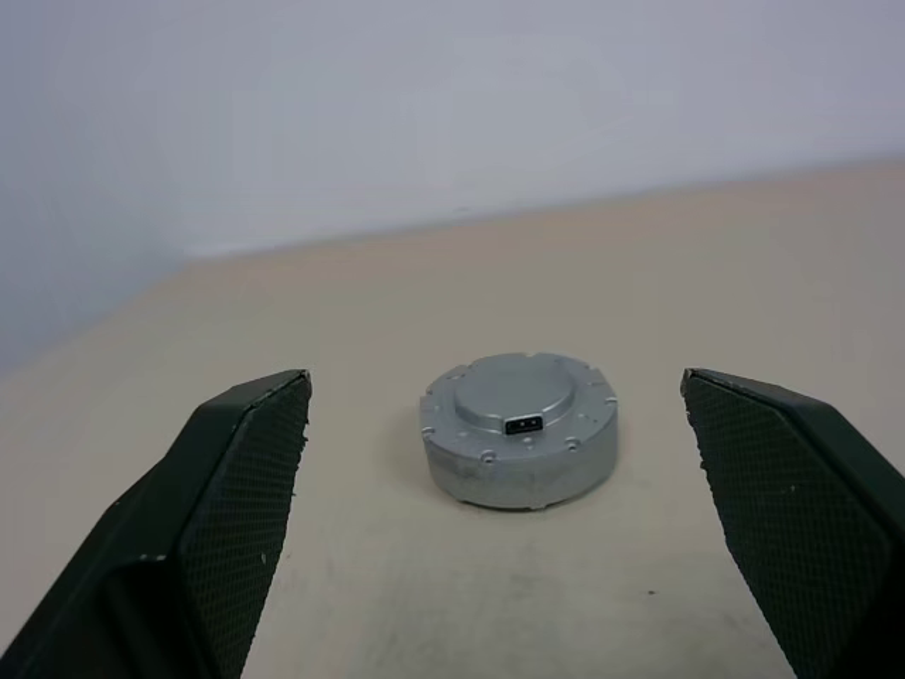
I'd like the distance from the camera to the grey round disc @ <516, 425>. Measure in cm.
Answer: 22.4
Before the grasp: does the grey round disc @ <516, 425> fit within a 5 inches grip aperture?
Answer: yes
